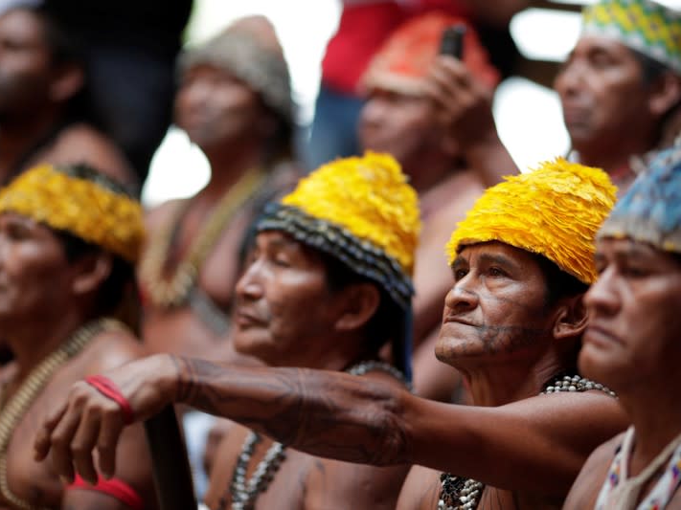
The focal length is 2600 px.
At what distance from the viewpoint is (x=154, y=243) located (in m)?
13.0

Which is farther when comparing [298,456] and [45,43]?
[45,43]

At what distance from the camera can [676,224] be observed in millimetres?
4921

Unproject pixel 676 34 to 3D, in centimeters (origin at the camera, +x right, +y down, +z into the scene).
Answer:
(125, -82, 965)

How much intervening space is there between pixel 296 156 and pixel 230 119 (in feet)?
1.95

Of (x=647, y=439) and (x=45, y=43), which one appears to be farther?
(x=45, y=43)

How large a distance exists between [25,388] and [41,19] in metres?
4.79

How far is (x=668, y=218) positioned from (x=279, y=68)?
28.5ft

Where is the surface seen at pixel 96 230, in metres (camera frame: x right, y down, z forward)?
(-0.93, -0.10, 9.92)

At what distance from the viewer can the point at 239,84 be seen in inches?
521

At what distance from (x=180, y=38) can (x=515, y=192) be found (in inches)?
308

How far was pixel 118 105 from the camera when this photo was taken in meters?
13.8

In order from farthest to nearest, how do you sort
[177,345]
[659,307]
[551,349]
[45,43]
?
[45,43]
[177,345]
[551,349]
[659,307]

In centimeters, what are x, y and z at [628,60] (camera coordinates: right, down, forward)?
(107, -72, 967)

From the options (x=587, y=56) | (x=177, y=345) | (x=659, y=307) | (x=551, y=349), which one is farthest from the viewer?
(x=177, y=345)

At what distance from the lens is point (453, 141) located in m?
9.46

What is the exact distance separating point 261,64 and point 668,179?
27.5 feet

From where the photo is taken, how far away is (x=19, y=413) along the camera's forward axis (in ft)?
30.8

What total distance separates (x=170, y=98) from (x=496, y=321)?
26.2ft

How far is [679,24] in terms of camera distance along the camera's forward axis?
31.7 ft

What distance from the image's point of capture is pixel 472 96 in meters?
8.96

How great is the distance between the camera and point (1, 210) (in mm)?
9955
